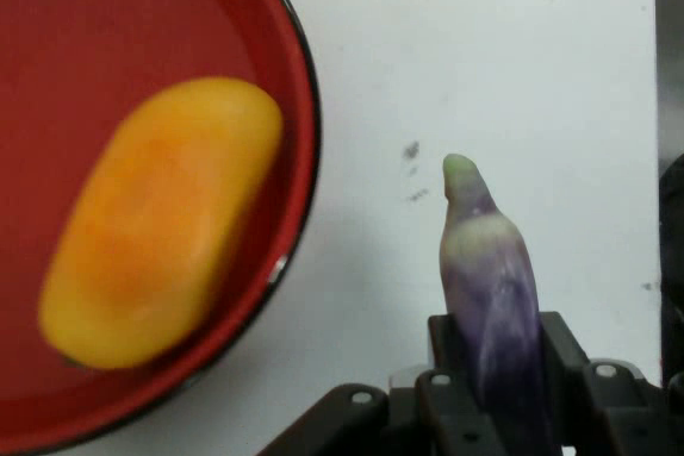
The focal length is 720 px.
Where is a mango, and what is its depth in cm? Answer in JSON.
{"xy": [147, 245], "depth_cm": 25.0}
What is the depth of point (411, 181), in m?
0.305
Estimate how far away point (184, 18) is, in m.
0.305
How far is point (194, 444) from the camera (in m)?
0.287
